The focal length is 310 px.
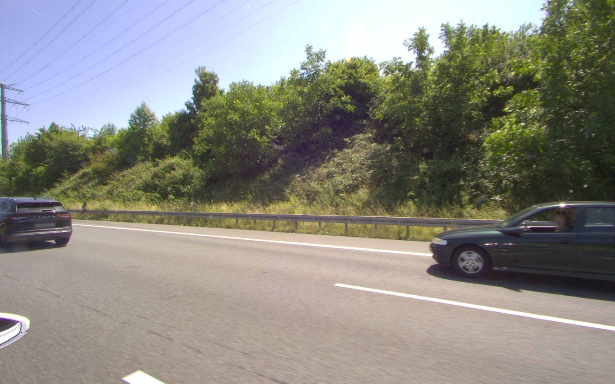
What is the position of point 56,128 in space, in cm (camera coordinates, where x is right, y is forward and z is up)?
(-4349, 5436, 1148)

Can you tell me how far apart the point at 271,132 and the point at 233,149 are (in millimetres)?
3602

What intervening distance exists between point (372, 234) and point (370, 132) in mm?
11218

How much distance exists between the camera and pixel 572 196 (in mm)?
11513

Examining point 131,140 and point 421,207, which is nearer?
point 421,207

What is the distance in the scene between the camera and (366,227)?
13490 mm

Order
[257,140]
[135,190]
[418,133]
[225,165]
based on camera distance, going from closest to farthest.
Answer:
[418,133]
[257,140]
[225,165]
[135,190]

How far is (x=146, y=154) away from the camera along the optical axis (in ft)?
129

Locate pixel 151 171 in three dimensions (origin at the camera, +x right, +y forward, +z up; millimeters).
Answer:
(-15427, 30914, 2463)

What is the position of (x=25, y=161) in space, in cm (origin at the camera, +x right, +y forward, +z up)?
(-5217, 5804, 640)

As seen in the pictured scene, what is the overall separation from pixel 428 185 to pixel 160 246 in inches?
481

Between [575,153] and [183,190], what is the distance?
24424 millimetres

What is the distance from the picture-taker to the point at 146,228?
17024 millimetres

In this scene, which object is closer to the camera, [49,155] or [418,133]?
[418,133]

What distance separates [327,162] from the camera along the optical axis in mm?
21299

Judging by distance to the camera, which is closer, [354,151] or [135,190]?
[354,151]

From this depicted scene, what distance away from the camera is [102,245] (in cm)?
1028

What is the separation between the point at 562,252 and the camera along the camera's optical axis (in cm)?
519

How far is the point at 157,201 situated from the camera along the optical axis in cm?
2594

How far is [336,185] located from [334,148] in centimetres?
547

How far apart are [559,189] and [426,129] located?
7679mm

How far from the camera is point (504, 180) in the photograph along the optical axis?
14590 mm

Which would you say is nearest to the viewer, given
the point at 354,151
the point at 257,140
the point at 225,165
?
the point at 354,151
